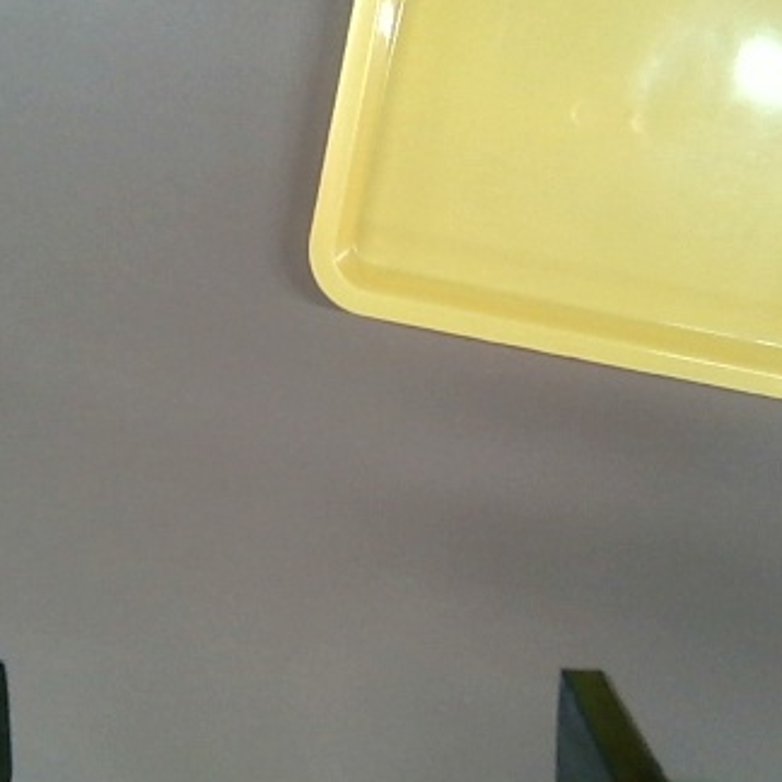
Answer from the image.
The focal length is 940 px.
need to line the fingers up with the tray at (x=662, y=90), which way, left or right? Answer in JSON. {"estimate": "right"}
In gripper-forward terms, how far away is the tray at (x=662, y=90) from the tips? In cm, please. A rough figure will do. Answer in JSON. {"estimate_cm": 37}
